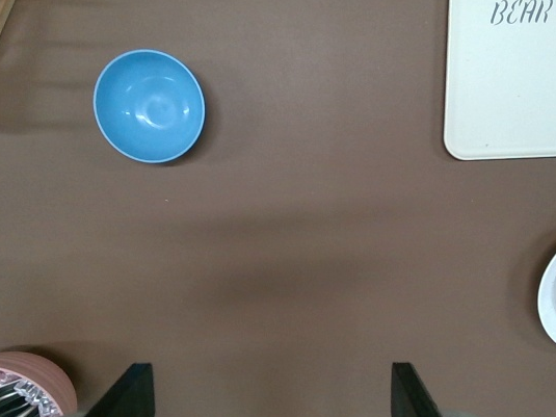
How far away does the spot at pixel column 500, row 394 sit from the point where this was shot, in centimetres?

I'd say 63.7 cm.

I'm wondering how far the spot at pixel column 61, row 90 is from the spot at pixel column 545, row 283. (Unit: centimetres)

They're about 73.1 cm apart.

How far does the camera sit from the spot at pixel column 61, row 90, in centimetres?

About 54.6 cm.

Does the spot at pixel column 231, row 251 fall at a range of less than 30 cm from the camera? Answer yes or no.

No.

